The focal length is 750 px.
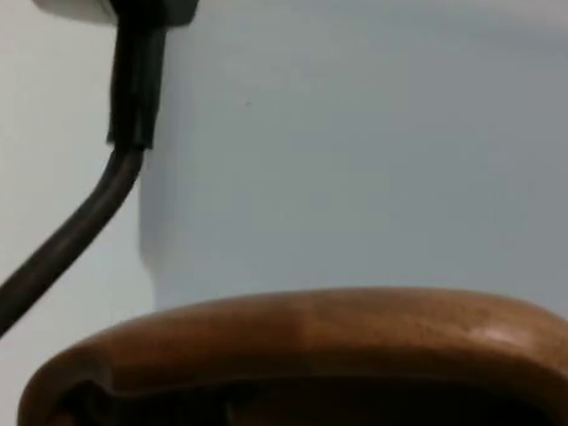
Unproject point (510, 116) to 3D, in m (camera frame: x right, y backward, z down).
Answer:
(0.150, -0.503, -0.063)

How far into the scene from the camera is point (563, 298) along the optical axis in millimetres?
521

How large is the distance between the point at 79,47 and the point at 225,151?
143 mm

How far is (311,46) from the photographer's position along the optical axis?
55.0 cm

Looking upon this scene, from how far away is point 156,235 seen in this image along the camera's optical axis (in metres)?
0.665

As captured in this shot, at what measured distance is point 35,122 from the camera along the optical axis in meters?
0.489

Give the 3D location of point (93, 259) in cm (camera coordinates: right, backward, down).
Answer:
(-14.8, -58.3, 3.6)

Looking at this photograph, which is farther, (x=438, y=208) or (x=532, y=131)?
(x=438, y=208)

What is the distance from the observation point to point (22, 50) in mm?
465

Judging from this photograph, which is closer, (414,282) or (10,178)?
(10,178)

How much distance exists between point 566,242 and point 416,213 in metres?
0.104

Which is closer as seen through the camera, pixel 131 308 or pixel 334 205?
pixel 334 205

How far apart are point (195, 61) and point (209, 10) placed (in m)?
0.040

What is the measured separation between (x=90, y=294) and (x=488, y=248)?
0.998 ft

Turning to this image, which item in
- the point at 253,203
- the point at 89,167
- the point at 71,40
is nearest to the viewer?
the point at 71,40

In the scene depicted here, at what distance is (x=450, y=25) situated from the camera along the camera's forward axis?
0.504 m

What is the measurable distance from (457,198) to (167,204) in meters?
0.251

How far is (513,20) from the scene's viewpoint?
48.8cm

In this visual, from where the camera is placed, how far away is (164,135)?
2.069 feet

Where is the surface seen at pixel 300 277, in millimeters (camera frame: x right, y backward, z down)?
(14, -609, 52)

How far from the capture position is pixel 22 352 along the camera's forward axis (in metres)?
0.525

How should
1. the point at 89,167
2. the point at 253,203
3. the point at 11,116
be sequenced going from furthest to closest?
the point at 253,203 → the point at 89,167 → the point at 11,116

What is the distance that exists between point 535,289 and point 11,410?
0.377 m
